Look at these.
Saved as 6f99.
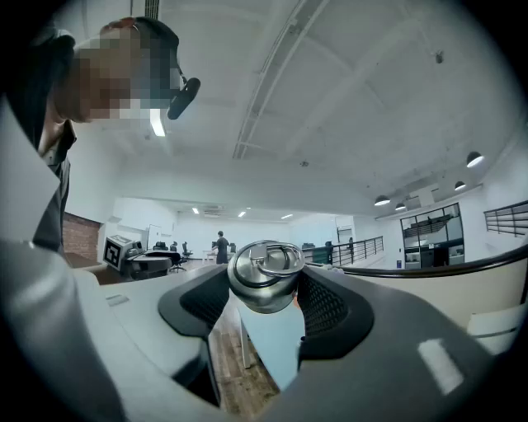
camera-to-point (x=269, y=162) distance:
3.3 m
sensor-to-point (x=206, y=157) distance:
2.8 m
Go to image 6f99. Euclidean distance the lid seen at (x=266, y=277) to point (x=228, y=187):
2.9 m
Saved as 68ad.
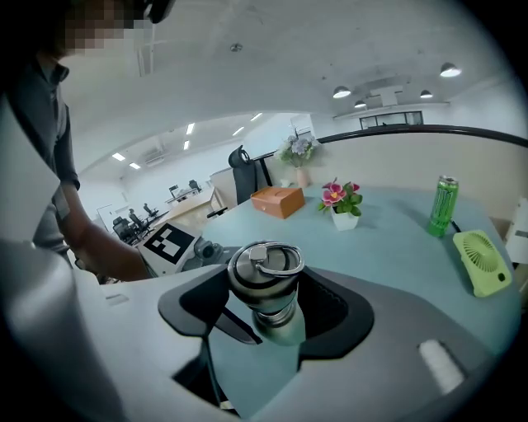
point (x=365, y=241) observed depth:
0.3 m
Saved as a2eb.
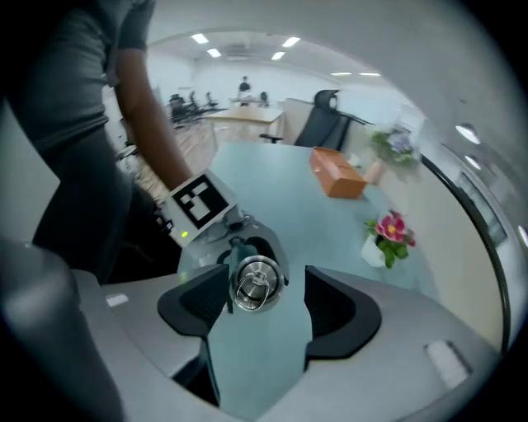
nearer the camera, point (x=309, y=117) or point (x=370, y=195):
Point (x=370, y=195)
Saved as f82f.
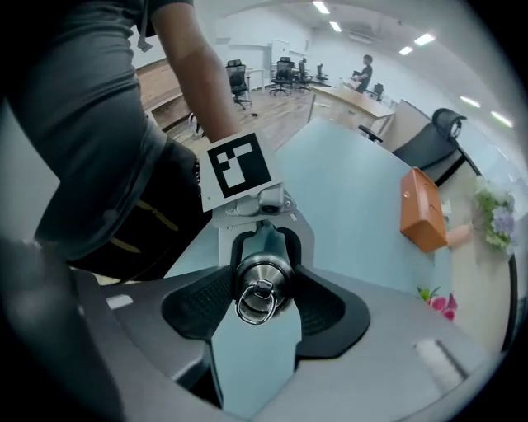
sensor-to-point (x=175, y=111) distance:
2.0 m
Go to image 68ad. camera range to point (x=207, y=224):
0.7 m
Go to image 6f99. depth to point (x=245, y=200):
2.9 m
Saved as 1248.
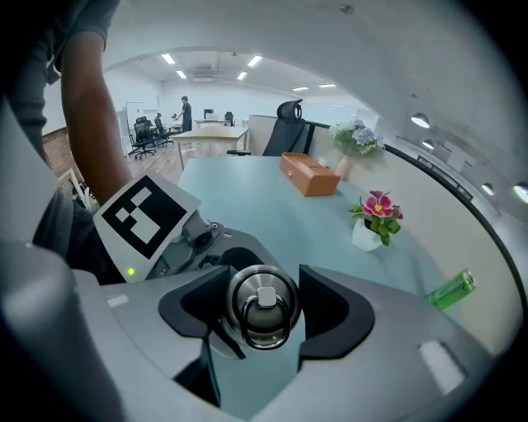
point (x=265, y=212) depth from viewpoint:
0.3 m
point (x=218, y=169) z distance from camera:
0.5 m
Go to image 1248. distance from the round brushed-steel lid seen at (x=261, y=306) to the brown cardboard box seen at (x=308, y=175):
0.4 m
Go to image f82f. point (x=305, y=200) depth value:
0.3 m
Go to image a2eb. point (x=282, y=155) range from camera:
0.6 m
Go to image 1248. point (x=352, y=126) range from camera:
0.4 m
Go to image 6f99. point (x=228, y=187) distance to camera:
2.9 m
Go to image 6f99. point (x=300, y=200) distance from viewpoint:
3.4 m
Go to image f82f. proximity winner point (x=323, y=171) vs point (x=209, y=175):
Point (x=209, y=175)
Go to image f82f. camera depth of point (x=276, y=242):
0.2 m
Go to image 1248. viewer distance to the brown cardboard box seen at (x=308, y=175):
0.4 m
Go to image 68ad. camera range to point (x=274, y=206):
0.5 m
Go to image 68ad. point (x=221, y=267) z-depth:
0.1 m
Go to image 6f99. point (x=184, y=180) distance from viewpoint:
2.5 m
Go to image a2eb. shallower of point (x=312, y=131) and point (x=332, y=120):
Point (x=332, y=120)
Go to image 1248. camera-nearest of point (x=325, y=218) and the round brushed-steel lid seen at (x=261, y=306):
The round brushed-steel lid seen at (x=261, y=306)
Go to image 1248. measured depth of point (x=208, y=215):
0.3 m
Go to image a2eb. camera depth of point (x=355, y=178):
0.4 m
